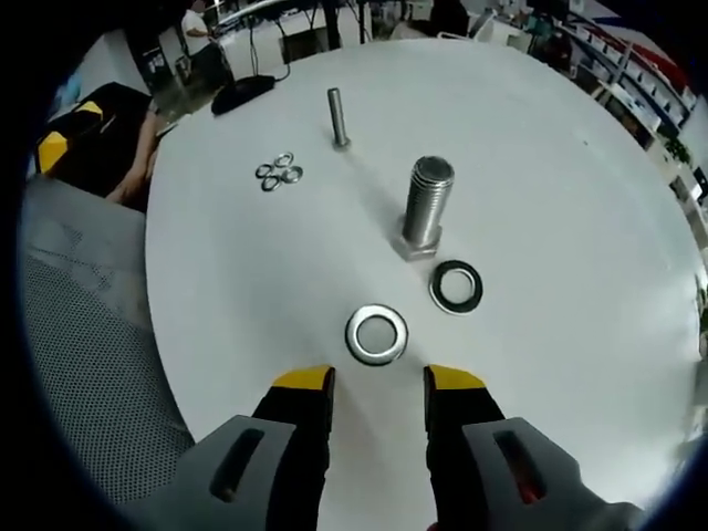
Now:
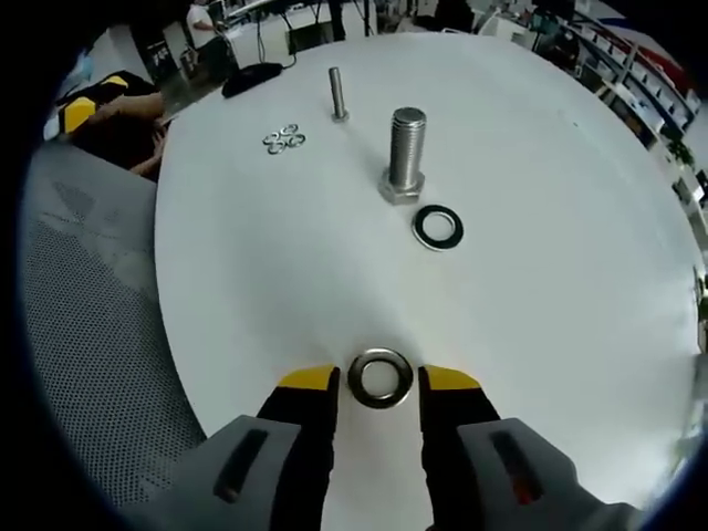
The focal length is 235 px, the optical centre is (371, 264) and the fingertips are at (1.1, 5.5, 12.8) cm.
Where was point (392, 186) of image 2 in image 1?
[406, 241]
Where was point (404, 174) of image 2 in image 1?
[422, 231]
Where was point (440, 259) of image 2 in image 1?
[460, 320]
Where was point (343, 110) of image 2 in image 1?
[345, 137]
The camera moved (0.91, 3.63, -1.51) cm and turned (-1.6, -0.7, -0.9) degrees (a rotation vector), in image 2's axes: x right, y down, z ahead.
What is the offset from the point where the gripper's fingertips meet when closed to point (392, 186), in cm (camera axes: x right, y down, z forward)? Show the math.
Same point in image 1: (406, 241)
Lens distortion: small
Corrected for the turn = (406, 241) rotated by (1.6, 0.7, 0.9) degrees = (409, 235)
Disparity in y = 235 - 186 = 49 px
Pixels from centre = 235 - 264 = -29 px
Depth = (focal length × move down - pixels from centre × move ahead) / disparity = (235 × 3.63 - (-29) × (-1.51)) / 49 = (853.05 - 43.79) / 49 = 809.26 / 49 = 16.5 cm
Right of the camera ≈ 1.5 cm
Down from the camera ≈ -5.7 cm
From the fingertips = (right, down, depth) - fingertips = (1.5, -5.7, 16.5) - (1.1, 5.5, 12.8) = (0.4, -11.2, 3.7) cm
Between the fingers? no
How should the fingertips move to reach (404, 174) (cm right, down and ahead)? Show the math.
Same point in image 1: (422, 231)
Lens distortion: too large to triangulate
Depth by eye ≈ 14.1 cm
Right of the camera ≈ 2.1 cm
Down from the camera ≈ -5.8 cm
From the fingertips = (right, down, depth) - fingertips = (2.1, -5.8, 14.1) - (1.1, 5.5, 12.8) = (1.0, -11.3, 1.3) cm
Between the fingers? no
